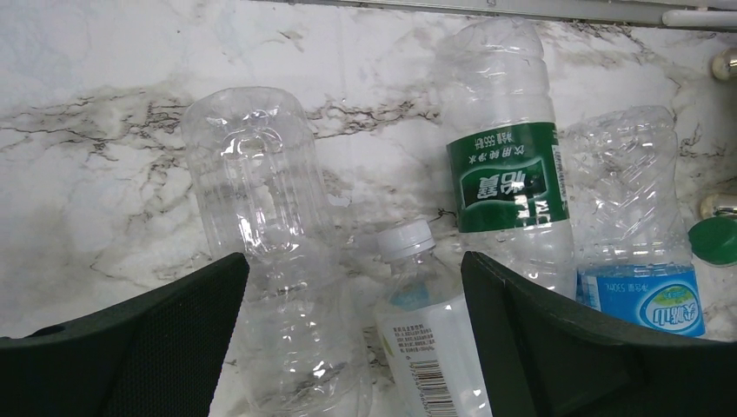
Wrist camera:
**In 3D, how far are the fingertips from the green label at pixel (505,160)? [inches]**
around 4.2 in

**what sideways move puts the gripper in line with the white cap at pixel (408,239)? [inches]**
right: 1.1 in

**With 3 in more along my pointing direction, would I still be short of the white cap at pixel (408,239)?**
no

